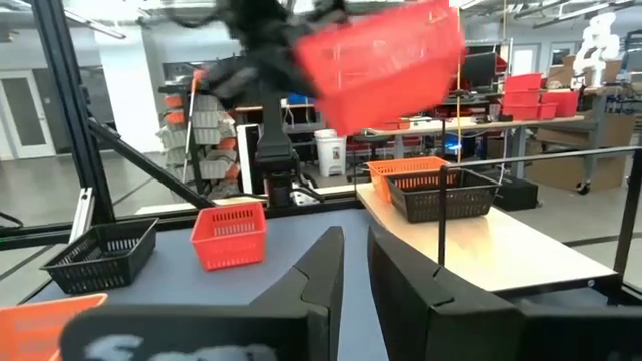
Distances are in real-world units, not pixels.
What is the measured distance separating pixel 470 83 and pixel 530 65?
1.559 m

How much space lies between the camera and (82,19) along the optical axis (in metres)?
3.896

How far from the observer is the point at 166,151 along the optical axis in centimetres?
237.8

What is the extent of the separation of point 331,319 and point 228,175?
2.682 meters

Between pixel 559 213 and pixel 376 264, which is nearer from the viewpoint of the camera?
pixel 376 264

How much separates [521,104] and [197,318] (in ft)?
9.467

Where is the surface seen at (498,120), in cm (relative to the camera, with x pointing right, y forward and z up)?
(135.7, 248.2, 46.9)

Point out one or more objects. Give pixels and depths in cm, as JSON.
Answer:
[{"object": "board", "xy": [502, 251], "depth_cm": 39.8}]

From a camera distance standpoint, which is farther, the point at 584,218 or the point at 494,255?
the point at 584,218

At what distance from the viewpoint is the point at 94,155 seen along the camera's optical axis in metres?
0.592

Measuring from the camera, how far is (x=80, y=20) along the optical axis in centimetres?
389.5

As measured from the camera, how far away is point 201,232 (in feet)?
1.739

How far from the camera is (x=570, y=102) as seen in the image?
2486mm

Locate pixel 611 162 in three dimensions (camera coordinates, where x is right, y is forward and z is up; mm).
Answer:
(2498, 2769, 162)

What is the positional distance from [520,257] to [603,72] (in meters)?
3.128

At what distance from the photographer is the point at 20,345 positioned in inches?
12.92

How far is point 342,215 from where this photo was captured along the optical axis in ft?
2.185
